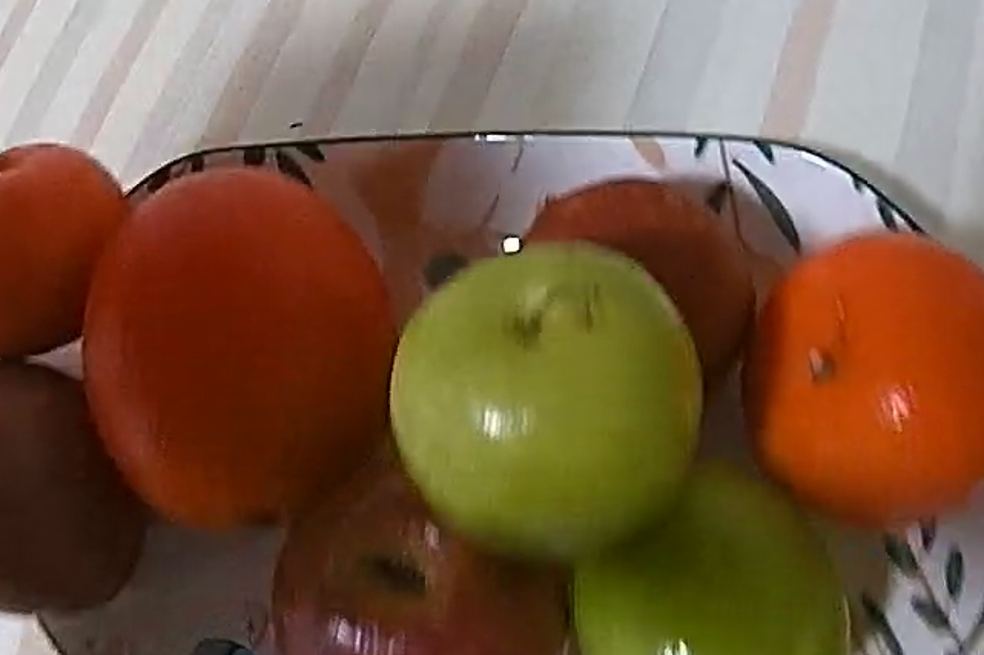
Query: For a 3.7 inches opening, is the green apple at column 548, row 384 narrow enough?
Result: Yes.
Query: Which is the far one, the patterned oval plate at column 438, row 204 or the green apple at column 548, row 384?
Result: patterned oval plate
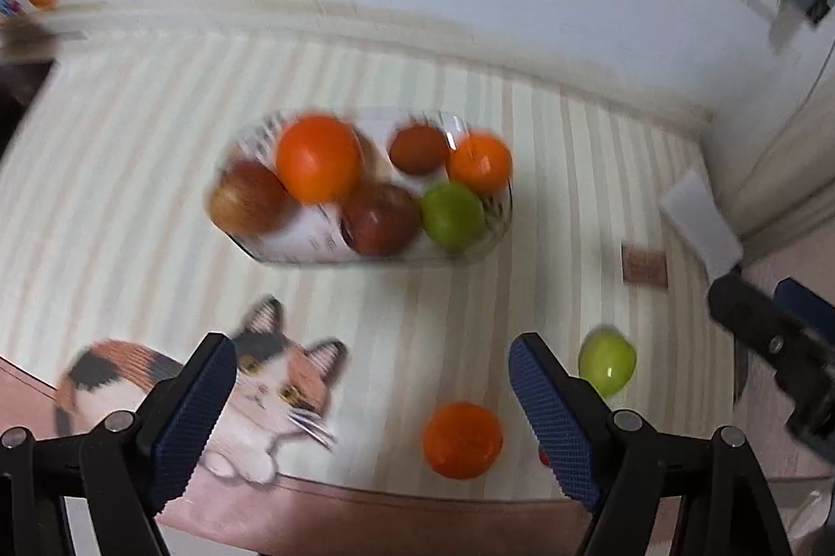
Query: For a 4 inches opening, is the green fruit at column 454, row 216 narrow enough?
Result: Yes.
